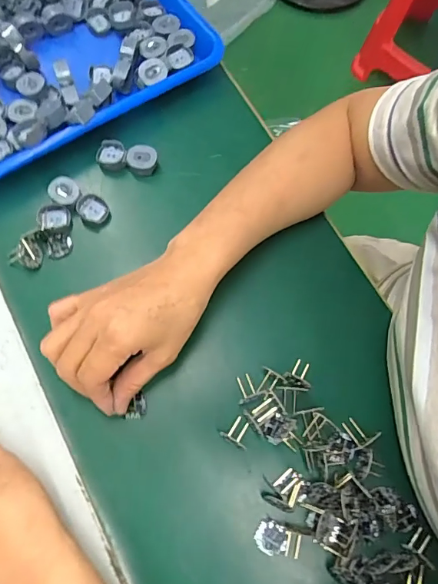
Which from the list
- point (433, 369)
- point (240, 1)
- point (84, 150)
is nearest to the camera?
point (433, 369)

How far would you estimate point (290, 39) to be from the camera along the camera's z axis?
1406 millimetres

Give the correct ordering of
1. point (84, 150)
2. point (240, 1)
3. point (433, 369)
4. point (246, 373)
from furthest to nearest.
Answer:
point (240, 1), point (84, 150), point (246, 373), point (433, 369)

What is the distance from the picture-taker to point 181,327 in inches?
12.55

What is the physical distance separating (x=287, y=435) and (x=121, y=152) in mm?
298

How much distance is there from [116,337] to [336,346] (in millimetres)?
195

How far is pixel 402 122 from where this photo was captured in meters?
0.335

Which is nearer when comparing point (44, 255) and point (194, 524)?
point (194, 524)

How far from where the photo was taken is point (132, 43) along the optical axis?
44.0 centimetres

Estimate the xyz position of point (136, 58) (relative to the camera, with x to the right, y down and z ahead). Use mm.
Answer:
(-84, -238, 446)

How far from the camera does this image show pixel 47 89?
1.397 ft

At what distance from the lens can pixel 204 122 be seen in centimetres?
44.6

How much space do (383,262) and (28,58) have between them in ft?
1.469

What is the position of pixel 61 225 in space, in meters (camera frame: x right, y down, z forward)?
(-0.142, -0.060, 0.393)

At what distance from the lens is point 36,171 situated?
0.407 metres

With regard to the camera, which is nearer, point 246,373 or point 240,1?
point 246,373

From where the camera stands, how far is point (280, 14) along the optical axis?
1401mm

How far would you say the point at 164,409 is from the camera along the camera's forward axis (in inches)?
14.06

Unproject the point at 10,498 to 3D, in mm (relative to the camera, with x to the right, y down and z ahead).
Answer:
(-125, 124, 262)

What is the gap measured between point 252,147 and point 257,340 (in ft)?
0.655

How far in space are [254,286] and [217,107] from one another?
201 millimetres

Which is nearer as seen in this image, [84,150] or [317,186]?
[317,186]

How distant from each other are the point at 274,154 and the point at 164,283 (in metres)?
0.151
